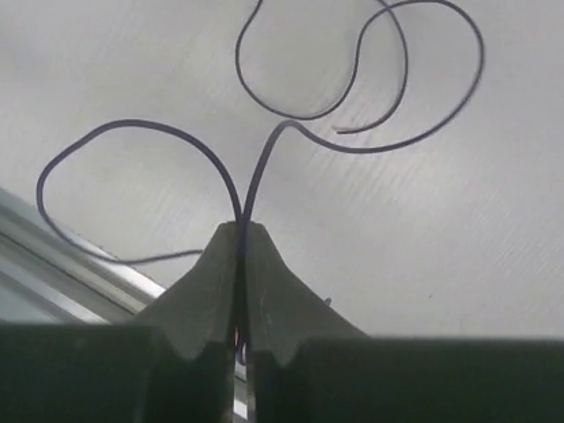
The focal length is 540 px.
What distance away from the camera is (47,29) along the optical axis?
0.308 metres

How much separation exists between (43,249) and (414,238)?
240 mm

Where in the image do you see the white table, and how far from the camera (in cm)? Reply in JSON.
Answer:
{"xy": [515, 282], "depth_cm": 35.7}

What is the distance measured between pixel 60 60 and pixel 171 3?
7.7cm

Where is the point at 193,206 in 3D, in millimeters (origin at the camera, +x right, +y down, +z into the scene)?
(-55, -4, 337)

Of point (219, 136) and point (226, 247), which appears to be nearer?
point (226, 247)

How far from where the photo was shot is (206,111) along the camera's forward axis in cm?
32.3

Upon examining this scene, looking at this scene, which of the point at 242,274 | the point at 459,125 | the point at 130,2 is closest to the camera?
the point at 242,274

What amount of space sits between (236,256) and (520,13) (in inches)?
11.06

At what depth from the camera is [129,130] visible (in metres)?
0.324

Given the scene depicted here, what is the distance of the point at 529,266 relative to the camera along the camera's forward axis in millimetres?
355

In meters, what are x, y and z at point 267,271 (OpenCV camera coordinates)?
(-0.003, 0.012, 0.107)

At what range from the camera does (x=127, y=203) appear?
33.5 centimetres

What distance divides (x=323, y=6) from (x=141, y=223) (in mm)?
175

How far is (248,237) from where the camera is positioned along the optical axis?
5.17 inches

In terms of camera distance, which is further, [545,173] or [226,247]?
[545,173]

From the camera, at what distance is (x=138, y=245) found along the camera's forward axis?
0.342 m

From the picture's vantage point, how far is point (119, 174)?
0.330 m
